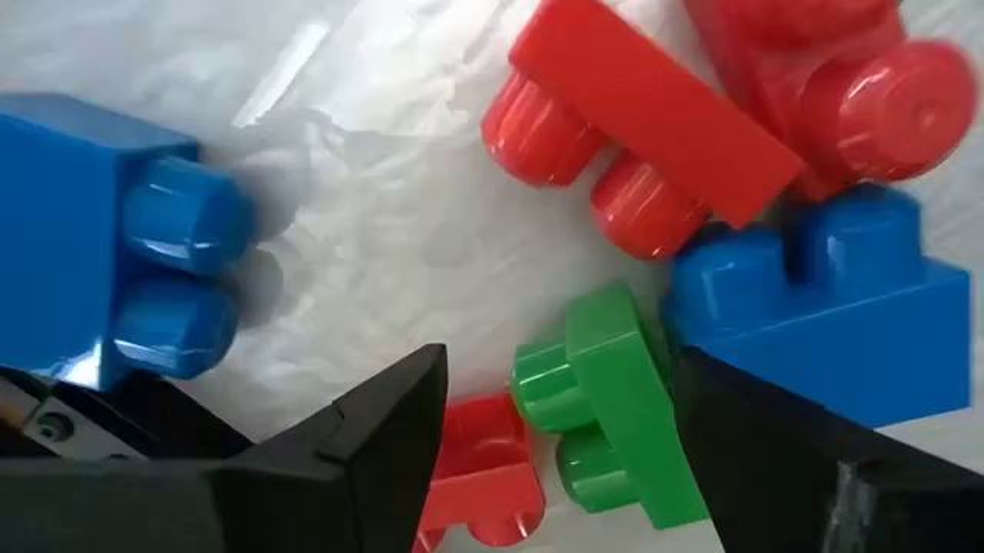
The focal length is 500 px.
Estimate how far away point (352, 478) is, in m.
0.06
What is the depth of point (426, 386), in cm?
9.0
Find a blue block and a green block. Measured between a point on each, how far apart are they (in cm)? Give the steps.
Blue block: at (128, 223), depth ≈ 12.1 cm
Green block: at (589, 390), depth ≈ 13.5 cm
Offset across the image ≈ 12.4 cm
Depth offset = 13.5 - 12.1 = 1.4 cm
Straight-line distance = √(offset across the image² + depth offset²) = √(12.4² + 1.4²) = 12.5 cm
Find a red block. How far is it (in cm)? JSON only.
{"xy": [486, 492], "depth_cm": 14.7}
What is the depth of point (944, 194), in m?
0.15
